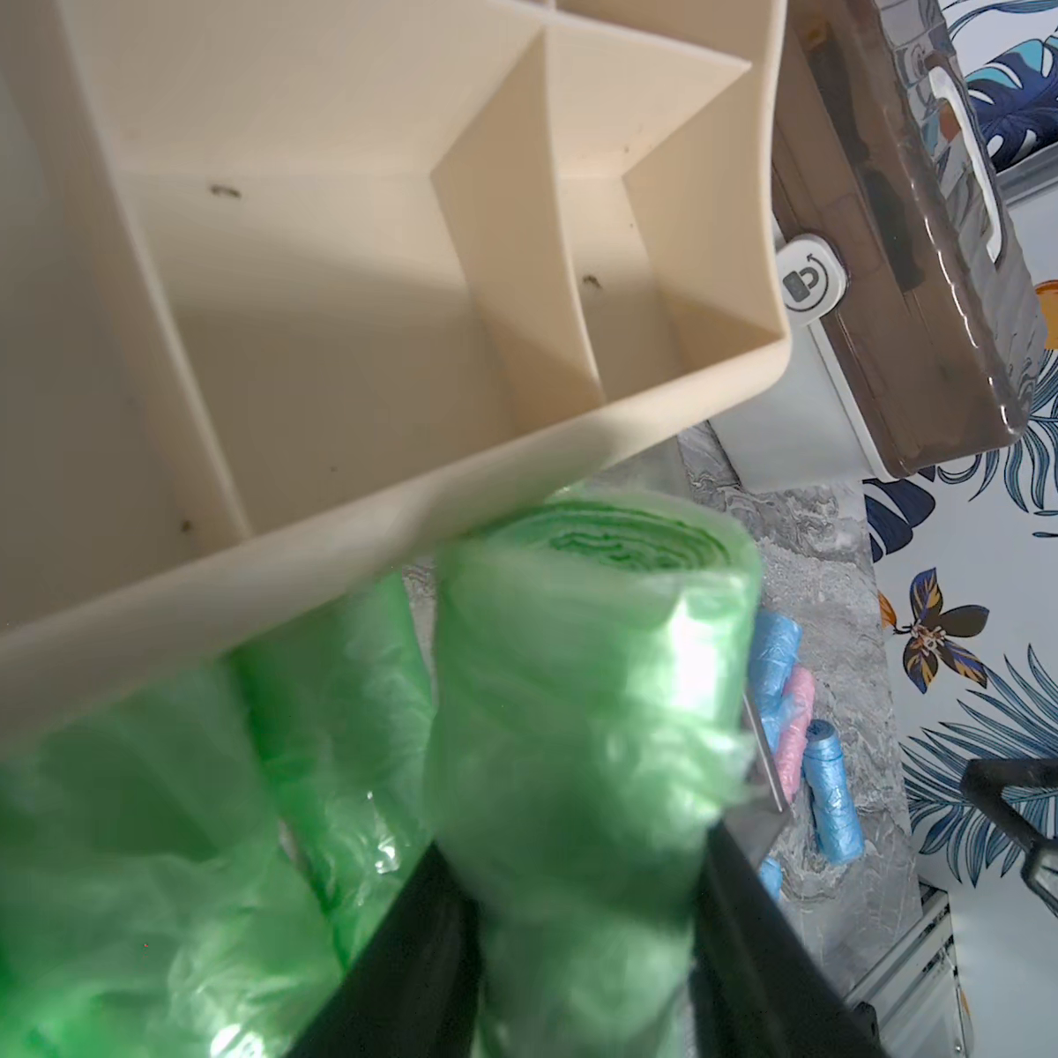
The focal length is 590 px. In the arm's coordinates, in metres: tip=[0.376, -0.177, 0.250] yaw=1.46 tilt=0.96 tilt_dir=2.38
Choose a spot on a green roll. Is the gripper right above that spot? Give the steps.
Green roll: at (349, 769)
Going straight down, the gripper lands at: (563, 827)
Error right in the picture ≈ -0.023 m
Error up in the picture ≈ 0.007 m
Picture right, in the arm's axes = (cos(yaw), sin(yaw)) = (cos(1.46), sin(1.46)) = (0.111, 0.994)
Picture up, in the arm's axes = (-sin(yaw), cos(yaw)) = (-0.994, 0.111)
Move = error right * picture right + error up * picture up = -0.023 * (0.111, 0.994) + 0.007 * (-0.994, 0.111) = (-0.010, -0.022) m
New position = tip + move = (0.376, -0.177) + (-0.010, -0.022) = (0.366, -0.199) m
Distance to move = sqrt((-0.010)^2 + (-0.022)^2) = 0.024 m
Lined up (within 0.02 m)? 0.024 >= 0.02, so no
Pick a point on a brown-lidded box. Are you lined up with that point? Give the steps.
Brown-lidded box: at (878, 174)
Going straight down, the gripper lands at: (563, 827)
Error right in the picture ≈ 0.261 m
Error up in the picture ≈ 0.291 m
Picture right, in the arm's axes = (cos(yaw), sin(yaw)) = (cos(1.46), sin(1.46)) = (0.111, 0.994)
Picture up, in the arm's axes = (-sin(yaw), cos(yaw)) = (-0.994, 0.111)
Move = error right * picture right + error up * picture up = 0.261 * (0.111, 0.994) + 0.291 * (-0.994, 0.111) = (-0.260, 0.292) m
New position = tip + move = (0.376, -0.177) + (-0.260, 0.292) = (0.116, 0.115) m
Distance to move = sqrt((-0.260)^2 + 0.292^2) = 0.391 m
Lined up (within 0.02 m)? 0.391 >= 0.02, so no
